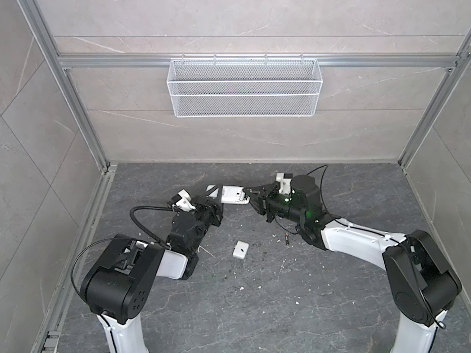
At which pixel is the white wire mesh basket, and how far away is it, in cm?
(198, 94), 101.4 cm
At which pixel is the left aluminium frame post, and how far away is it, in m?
(32, 7), 0.809 m
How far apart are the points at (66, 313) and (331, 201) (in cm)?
89.5
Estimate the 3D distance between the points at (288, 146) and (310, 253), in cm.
43.4
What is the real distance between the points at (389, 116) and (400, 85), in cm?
12.6
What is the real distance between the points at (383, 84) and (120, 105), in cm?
87.2
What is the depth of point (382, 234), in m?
0.58
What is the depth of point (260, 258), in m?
0.97
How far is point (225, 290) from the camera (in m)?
0.91
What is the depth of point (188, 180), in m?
1.18
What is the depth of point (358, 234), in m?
0.61
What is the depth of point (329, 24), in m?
0.87
